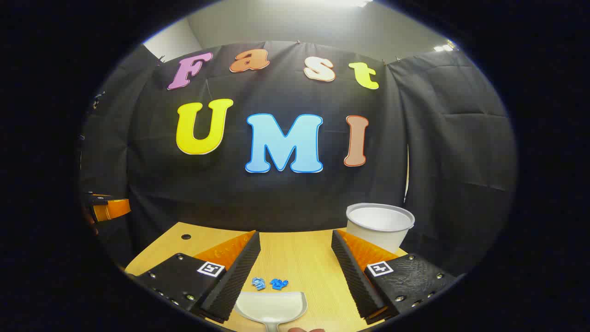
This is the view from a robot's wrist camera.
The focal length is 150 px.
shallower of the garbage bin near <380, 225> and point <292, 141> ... the garbage bin near <380, 225>
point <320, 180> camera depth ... 0.745 m
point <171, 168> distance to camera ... 0.606 m
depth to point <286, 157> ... 0.710 m
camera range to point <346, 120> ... 0.752 m
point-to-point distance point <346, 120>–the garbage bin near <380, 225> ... 0.629 m
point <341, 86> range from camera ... 0.744 m
